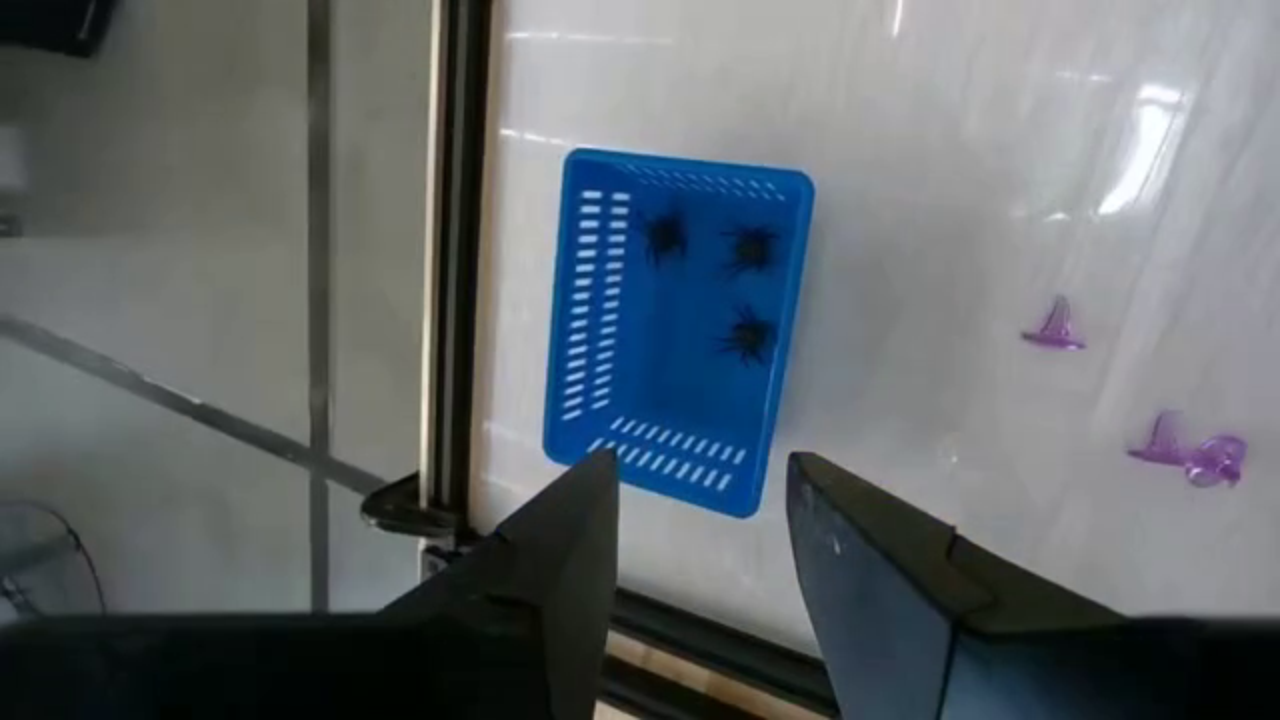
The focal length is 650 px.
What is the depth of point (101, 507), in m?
2.346
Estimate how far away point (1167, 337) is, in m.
0.262
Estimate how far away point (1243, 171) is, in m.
0.242
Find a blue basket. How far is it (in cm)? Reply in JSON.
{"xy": [681, 329], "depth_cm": 34.4}
